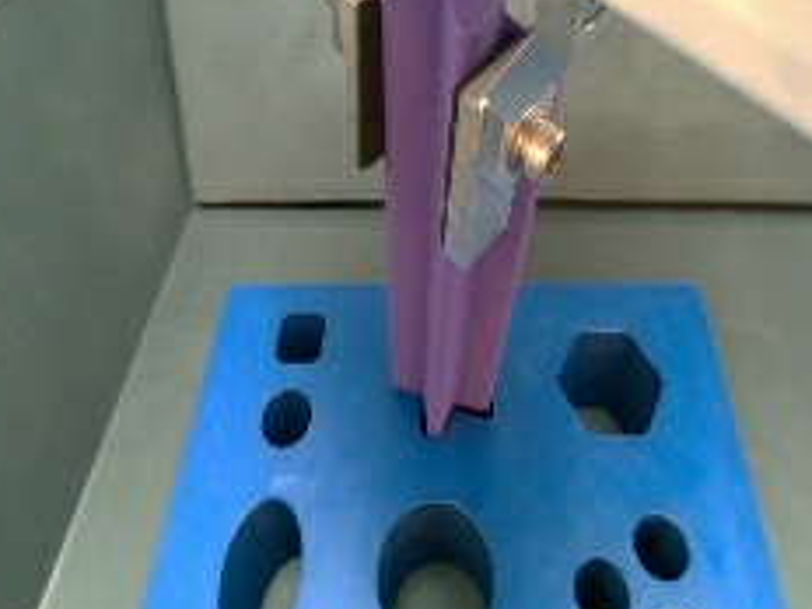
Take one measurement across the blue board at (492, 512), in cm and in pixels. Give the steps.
Real size ≈ 22.6 cm
Opposite edges: (169, 512), (757, 512)
Size in pixels = 757 - 169 = 588 px
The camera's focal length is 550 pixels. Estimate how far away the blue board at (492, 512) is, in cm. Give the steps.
Distance = focal length · real size / size in pixels = 550 · 22.6 / 588 = 21.1 cm
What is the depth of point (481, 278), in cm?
18.2
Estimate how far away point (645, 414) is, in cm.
24.6
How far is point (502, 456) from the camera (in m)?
0.221
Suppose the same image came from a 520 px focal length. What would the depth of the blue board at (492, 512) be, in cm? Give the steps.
Distance = focal length · real size / size in pixels = 520 · 22.6 / 588 = 20.0 cm
